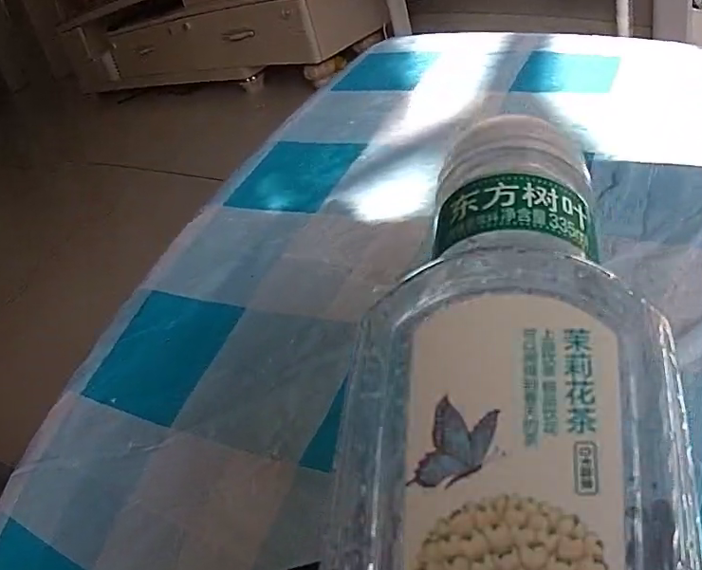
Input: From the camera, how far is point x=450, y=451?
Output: 0.071 m.
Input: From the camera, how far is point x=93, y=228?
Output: 1.378 m.
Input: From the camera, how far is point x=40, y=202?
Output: 1.711 m.
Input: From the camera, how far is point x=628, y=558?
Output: 0.058 m.
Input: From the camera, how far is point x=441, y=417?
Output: 0.075 m.
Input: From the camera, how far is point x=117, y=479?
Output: 0.179 m.
